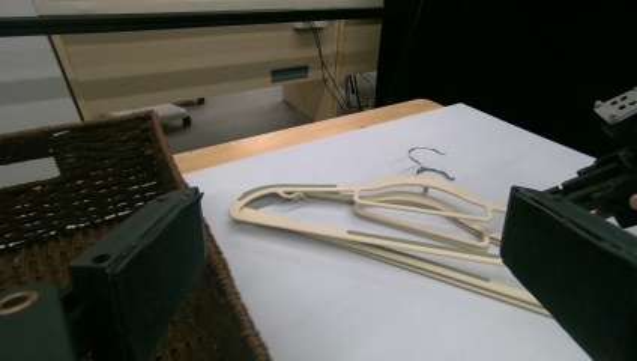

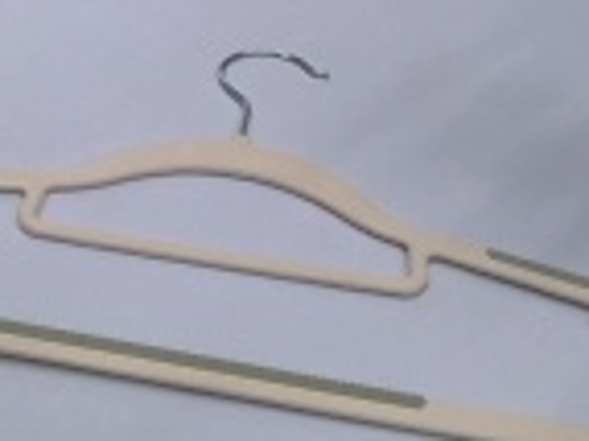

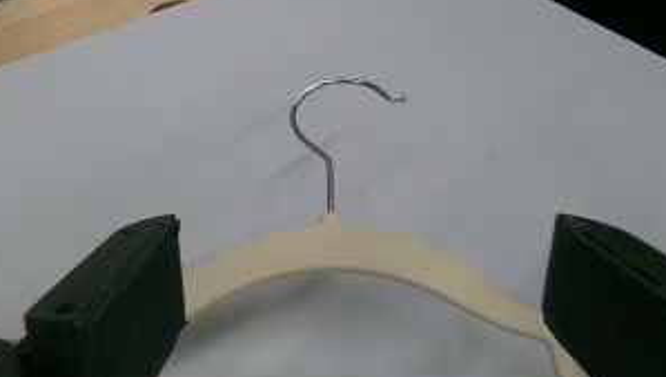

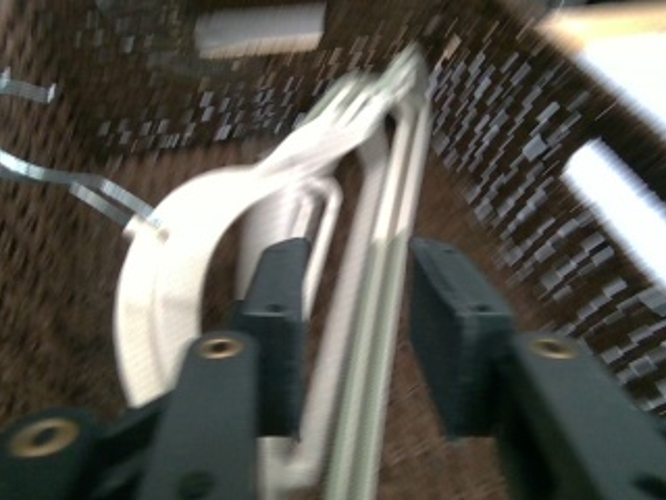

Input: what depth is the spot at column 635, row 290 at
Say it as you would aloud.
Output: Twenty-one centimetres.
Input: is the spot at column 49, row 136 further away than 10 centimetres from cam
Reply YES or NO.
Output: YES.
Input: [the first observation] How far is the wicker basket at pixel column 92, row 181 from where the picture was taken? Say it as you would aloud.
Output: Thirty-three centimetres.
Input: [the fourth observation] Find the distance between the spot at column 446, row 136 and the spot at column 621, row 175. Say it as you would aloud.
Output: Fourteen centimetres.
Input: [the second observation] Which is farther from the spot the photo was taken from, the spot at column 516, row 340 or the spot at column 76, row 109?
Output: The spot at column 76, row 109.
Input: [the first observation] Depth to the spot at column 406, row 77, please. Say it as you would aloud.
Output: One hundred fifty-four centimetres.
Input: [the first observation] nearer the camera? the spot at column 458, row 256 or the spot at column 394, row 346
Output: The spot at column 394, row 346.
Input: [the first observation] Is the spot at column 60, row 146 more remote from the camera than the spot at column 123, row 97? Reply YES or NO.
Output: NO.
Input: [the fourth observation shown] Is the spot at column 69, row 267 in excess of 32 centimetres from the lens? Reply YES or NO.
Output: NO.
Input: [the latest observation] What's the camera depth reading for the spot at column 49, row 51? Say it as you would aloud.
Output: Twenty-three centimetres.
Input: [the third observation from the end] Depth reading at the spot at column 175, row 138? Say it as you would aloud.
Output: Thirty-eight centimetres.
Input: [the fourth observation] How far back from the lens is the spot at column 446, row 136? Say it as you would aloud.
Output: Thirty-three centimetres.
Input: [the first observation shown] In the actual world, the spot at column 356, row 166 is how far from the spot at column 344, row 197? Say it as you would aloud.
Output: Nine centimetres.
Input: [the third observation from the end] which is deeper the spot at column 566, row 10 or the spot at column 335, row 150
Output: The spot at column 566, row 10.
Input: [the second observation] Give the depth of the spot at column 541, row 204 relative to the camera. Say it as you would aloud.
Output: Thirty-eight centimetres.
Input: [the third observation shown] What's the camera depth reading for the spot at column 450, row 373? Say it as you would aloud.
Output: Nineteen centimetres.
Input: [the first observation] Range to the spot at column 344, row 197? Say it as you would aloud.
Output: Forty-one centimetres.
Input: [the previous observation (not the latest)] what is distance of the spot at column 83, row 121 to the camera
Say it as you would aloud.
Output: Twenty-four centimetres.
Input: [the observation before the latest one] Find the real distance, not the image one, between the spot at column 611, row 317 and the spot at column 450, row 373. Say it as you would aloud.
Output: Twelve centimetres.
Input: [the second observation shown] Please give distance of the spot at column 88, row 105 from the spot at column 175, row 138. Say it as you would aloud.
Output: Four centimetres.
